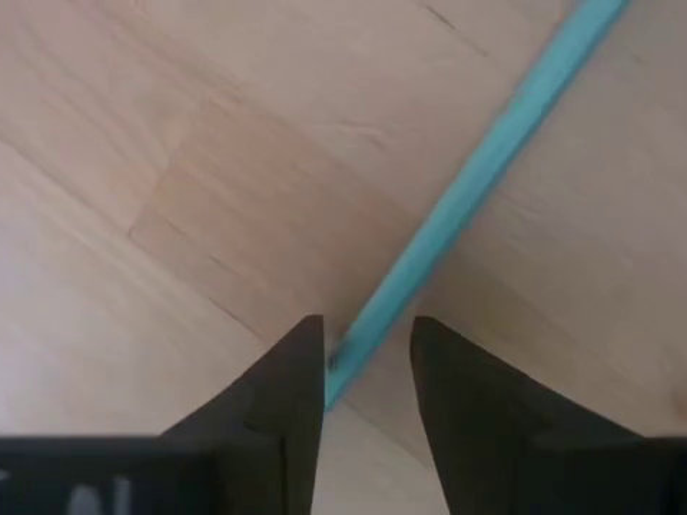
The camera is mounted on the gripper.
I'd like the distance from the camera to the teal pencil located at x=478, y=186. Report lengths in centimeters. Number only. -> 9.3
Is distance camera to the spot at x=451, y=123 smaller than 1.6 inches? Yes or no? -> No
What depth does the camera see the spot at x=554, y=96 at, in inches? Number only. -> 3.5
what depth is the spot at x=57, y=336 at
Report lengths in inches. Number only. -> 4.6
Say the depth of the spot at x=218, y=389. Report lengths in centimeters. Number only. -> 11.2
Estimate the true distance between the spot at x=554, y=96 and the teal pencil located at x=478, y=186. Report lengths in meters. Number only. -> 0.021
